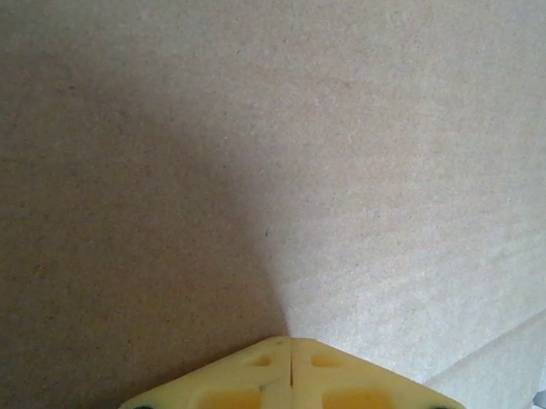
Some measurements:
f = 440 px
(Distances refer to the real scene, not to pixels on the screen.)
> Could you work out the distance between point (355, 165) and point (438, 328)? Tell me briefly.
Around 7.3 cm.
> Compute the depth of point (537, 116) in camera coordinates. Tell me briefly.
Estimated at 15.5 cm.
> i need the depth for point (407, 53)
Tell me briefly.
About 10.1 cm.
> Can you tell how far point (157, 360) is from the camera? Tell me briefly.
Maybe 7.7 cm.
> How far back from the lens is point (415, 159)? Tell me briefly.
Estimated at 11.2 cm.
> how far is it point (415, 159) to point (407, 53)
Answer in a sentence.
I'd say 2.6 cm.
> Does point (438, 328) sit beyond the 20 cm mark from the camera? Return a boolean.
False
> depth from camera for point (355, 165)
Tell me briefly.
9.8 cm or so.
